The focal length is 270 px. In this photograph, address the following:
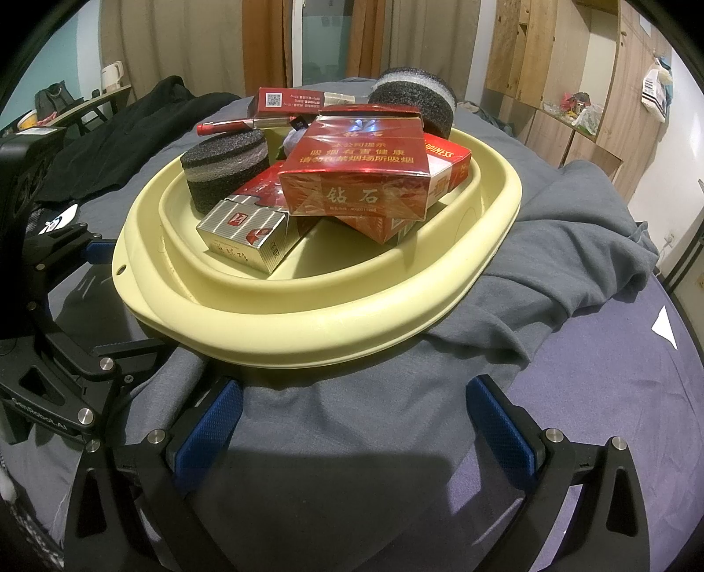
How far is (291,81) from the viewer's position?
1.183 meters

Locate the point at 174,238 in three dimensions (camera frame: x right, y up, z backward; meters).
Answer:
(-0.108, 0.040, -0.139)

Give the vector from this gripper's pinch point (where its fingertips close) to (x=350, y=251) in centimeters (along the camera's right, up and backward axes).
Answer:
(-0.2, 6.7, -2.4)

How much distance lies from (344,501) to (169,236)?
0.570 feet

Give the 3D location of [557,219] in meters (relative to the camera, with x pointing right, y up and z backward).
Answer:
(0.147, 0.061, -0.149)

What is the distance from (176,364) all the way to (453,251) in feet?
0.396

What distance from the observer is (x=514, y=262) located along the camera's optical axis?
0.407 ft

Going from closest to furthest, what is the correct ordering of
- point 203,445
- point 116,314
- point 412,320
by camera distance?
point 203,445, point 412,320, point 116,314

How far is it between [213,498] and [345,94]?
0.555 metres

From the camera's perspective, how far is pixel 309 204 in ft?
0.330

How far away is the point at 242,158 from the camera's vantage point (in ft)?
0.522

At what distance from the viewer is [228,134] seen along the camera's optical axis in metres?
0.174

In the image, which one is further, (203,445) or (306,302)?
(306,302)

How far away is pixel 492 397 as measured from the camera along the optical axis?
0.088 metres

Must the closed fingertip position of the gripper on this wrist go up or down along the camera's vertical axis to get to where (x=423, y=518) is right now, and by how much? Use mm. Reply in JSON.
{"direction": "down", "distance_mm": 47}

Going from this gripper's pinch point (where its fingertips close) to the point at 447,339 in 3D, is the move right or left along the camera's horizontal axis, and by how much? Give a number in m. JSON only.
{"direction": "right", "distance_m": 0.038}

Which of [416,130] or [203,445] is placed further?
[416,130]

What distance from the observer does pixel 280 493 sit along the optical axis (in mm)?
81

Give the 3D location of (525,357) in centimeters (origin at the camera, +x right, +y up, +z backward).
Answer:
(7.9, -2.4, -10.6)

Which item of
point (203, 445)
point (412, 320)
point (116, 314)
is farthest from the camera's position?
point (116, 314)

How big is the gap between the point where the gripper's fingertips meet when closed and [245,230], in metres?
0.096

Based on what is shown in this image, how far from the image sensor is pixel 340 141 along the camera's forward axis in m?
0.102

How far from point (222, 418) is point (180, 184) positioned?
204 millimetres

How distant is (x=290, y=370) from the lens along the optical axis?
4.35 inches

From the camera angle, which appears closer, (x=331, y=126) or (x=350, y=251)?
(x=331, y=126)

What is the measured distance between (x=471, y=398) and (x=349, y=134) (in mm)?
125

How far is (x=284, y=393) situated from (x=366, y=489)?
0.050 m
